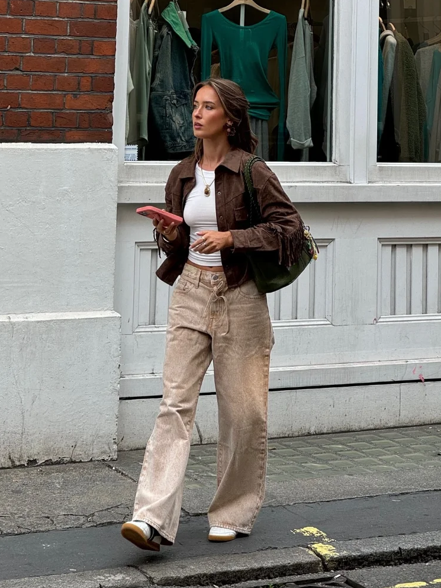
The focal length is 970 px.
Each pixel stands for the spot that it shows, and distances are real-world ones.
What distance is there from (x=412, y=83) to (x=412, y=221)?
1.21m

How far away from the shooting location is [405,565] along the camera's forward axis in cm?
458

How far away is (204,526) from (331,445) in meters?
1.92

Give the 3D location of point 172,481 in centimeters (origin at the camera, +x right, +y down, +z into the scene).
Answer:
(-21, 82, 425)

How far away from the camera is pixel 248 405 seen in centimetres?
446

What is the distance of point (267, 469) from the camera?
5.93 meters

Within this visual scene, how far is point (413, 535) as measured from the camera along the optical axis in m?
4.79

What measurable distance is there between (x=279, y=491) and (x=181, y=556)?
45.0 inches

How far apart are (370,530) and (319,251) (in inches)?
100

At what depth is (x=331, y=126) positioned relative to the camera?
716 cm

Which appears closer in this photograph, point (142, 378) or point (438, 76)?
point (142, 378)

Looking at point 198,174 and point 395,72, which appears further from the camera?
point 395,72

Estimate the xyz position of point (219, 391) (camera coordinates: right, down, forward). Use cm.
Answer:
(0, 46, 452)

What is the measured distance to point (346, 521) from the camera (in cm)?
498

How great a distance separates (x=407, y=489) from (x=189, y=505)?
1.32 m

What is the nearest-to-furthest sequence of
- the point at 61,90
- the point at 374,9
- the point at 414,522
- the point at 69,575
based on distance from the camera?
the point at 69,575, the point at 414,522, the point at 61,90, the point at 374,9

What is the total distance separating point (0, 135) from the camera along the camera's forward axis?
228 inches

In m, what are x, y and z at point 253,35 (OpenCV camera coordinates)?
(0.24, -1.88, 7.06)

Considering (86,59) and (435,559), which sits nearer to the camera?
(435,559)

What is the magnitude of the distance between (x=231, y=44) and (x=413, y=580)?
4.14 m

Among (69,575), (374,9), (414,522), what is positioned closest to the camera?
(69,575)

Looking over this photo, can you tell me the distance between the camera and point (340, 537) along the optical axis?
4.74 m

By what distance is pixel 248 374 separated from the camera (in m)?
4.47
